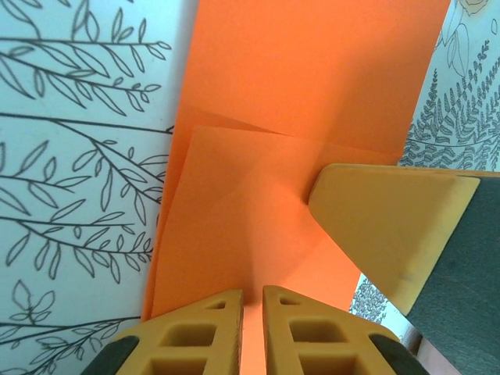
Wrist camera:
Query: Estimate the sideways and vertical offset of the paper at [91, 69] from the gripper's line of sight.
Result: Left: 3.0 centimeters, up: 6.7 centimeters.
Query: Distance of the paper at [91, 69] from the lens?
Result: 5.4 centimeters.
